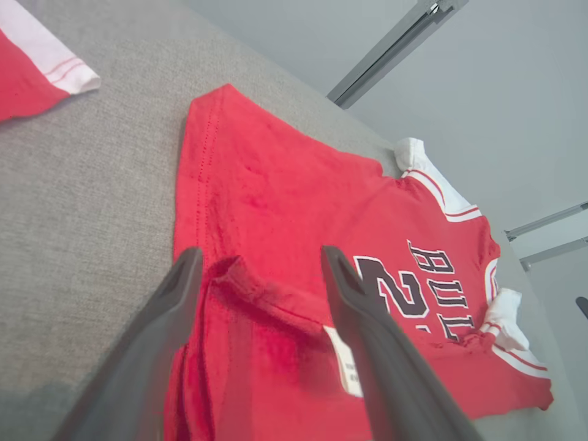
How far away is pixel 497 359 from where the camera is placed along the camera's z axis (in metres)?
0.287

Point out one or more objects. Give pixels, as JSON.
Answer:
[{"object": "folded hem", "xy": [267, 294]}]

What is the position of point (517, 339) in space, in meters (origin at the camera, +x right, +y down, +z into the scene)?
(0.220, 0.117, 0.301)

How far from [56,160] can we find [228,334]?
0.366 feet

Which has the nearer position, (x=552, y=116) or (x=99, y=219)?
(x=99, y=219)

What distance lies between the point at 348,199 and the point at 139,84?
167 millimetres

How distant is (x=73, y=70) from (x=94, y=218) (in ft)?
0.261

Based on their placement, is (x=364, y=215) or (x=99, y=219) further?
(x=364, y=215)

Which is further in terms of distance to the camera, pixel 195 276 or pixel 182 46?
pixel 182 46

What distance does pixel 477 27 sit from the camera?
59.0cm

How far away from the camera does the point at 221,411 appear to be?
0.384 feet

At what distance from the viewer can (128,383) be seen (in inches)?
2.12

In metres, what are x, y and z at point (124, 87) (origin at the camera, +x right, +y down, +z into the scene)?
(-0.099, -0.078, 0.169)

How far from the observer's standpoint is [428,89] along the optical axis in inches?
27.34

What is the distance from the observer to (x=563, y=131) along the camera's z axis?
2.676 ft

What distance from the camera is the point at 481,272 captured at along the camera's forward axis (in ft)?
1.196

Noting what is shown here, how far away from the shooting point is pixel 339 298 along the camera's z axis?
0.283ft

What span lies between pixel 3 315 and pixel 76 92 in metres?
0.109
